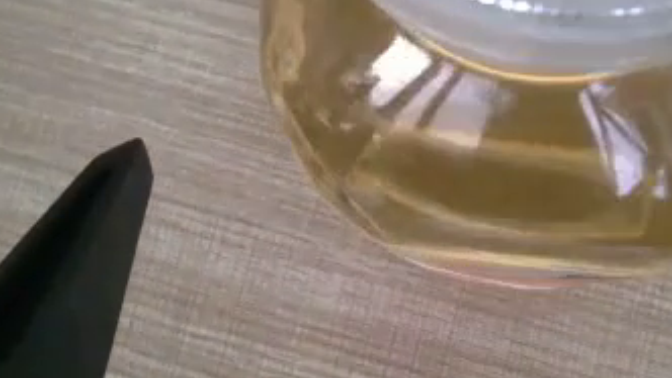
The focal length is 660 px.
[request] The spot at 559,356 to the spot at 334,310, how far? I need it in metres. Round it. Leave out the unit.
[reply] 0.06
[request] Kindly provide the distance between the spot at 294,229 and the spot at 217,73. I need it in metres. Round it. Leave out the unit.
[reply] 0.06
[request] Distance of the spot at 239,265 from the lens? I need it in metres. Round it. Leave out the unit.
[reply] 0.20
